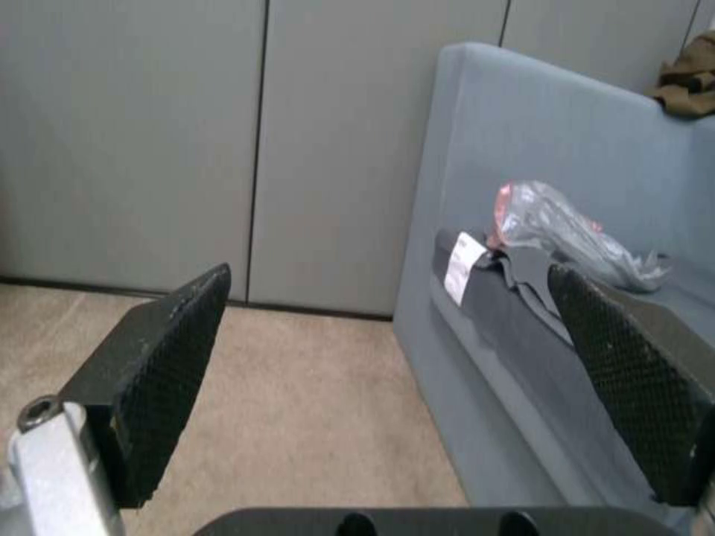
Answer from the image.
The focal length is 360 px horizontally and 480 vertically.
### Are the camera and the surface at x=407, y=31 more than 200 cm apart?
no

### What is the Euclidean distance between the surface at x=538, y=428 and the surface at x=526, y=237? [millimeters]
Approximately 274 mm.

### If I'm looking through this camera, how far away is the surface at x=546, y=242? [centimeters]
The surface at x=546, y=242 sits about 68.3 cm away.

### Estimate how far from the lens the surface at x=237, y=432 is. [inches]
Depth: 24.1 in.

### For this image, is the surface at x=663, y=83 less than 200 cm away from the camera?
yes

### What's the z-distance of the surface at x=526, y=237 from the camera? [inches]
It's roughly 26.4 in from the lens.

